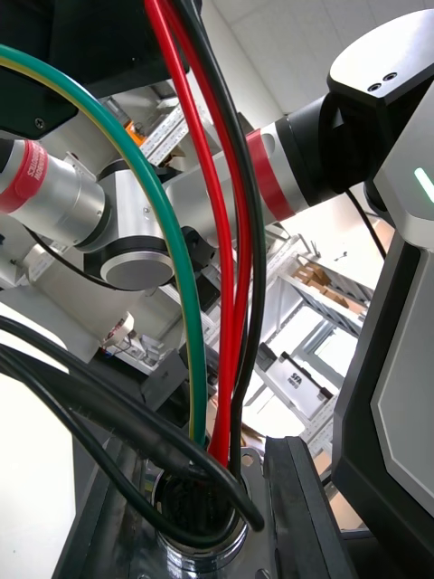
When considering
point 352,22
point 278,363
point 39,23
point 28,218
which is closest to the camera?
point 39,23

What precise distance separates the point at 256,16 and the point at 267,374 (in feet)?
8.52

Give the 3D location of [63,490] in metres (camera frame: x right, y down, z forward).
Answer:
(-0.211, 0.285, 0.493)

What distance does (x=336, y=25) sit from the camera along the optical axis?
2203mm

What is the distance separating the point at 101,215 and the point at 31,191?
63mm

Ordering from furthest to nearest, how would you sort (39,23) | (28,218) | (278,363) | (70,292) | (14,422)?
(278,363)
(70,292)
(14,422)
(28,218)
(39,23)

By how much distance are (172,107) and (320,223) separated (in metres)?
1.74

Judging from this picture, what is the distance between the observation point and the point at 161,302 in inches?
121.64

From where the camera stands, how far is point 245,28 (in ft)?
8.69

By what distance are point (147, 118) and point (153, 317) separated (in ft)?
5.21

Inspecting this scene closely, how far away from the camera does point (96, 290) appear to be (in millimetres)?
1737

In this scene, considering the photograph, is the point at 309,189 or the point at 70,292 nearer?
the point at 309,189

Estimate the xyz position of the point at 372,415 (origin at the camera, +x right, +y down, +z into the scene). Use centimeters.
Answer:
(7.1, 5.7, 15.8)

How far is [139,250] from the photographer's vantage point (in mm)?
329

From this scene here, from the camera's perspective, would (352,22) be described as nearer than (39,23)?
No

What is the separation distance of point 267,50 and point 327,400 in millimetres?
2634

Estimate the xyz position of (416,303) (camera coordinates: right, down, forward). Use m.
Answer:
(0.086, 0.007, 0.150)

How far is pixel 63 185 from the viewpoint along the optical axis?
30.3cm

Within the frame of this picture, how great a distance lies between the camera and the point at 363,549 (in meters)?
0.20

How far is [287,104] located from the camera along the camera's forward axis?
10.340 feet

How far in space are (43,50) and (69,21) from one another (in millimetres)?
14

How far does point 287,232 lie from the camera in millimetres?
3539
